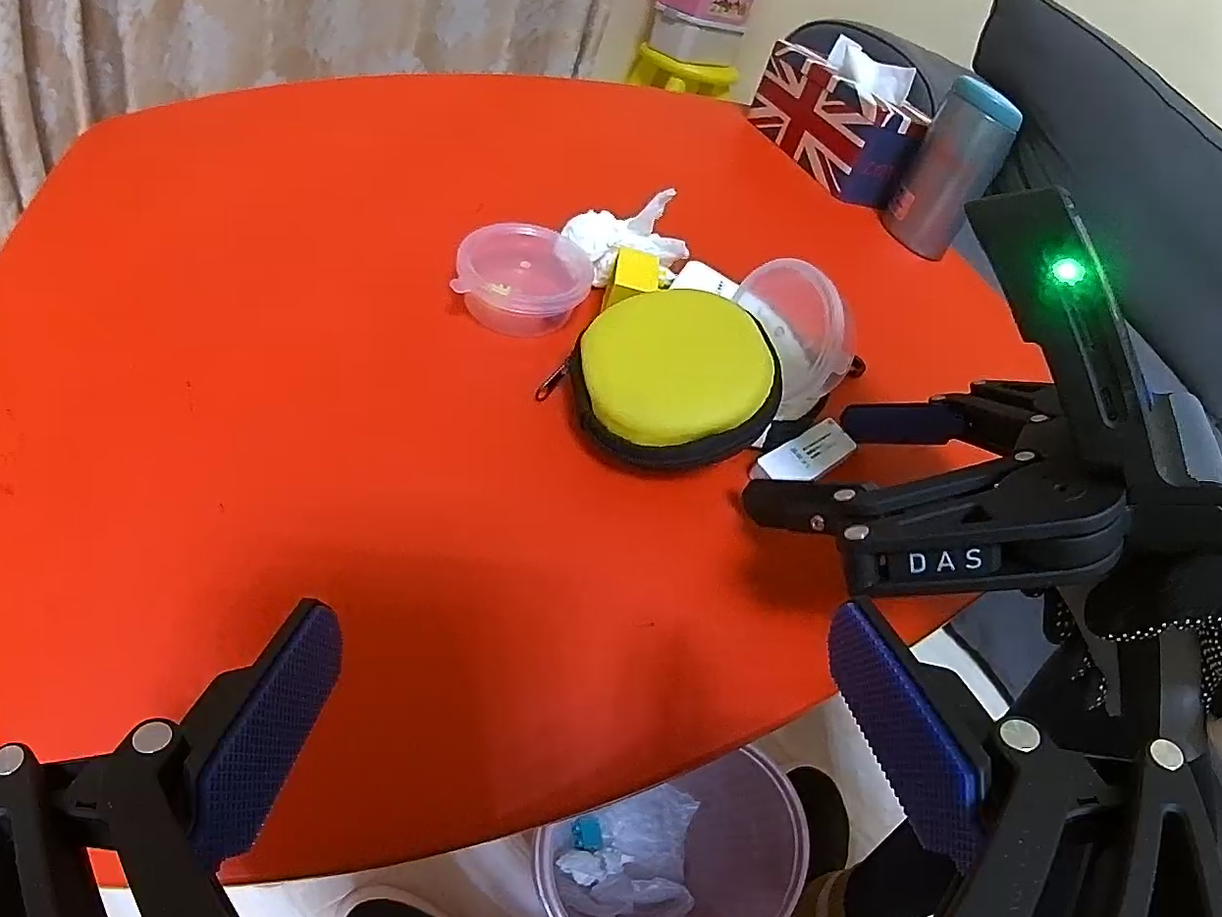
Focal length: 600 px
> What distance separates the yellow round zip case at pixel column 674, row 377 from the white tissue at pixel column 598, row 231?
10.0 centimeters
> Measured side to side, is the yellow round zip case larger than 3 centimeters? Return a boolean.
True
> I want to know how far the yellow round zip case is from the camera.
21.0 centimeters
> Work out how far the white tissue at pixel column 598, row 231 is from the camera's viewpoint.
27.0 centimeters
